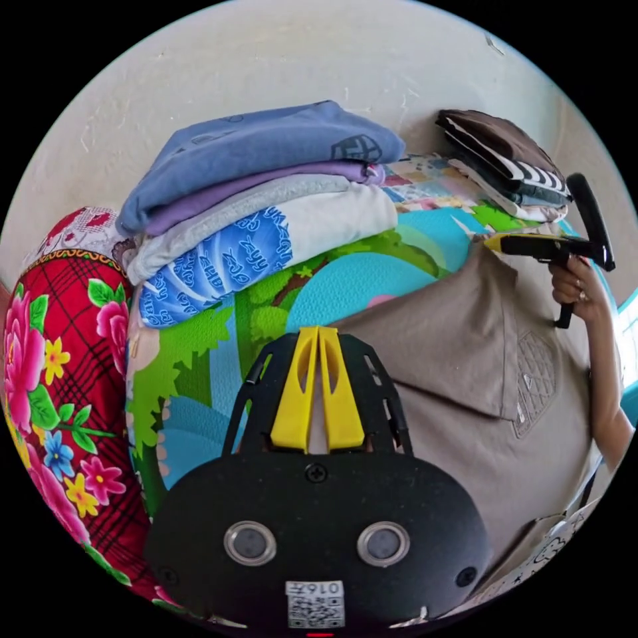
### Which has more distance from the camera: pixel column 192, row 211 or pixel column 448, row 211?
pixel column 448, row 211

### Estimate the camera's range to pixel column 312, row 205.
18.9 cm

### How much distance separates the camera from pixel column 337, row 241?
21.4 cm

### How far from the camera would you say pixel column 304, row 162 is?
15.9 cm

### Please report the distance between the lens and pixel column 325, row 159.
15.8 cm

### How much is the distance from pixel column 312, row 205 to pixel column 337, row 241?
5.2 cm

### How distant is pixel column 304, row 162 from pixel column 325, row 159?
2.4 cm

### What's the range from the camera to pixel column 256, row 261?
19.3 cm

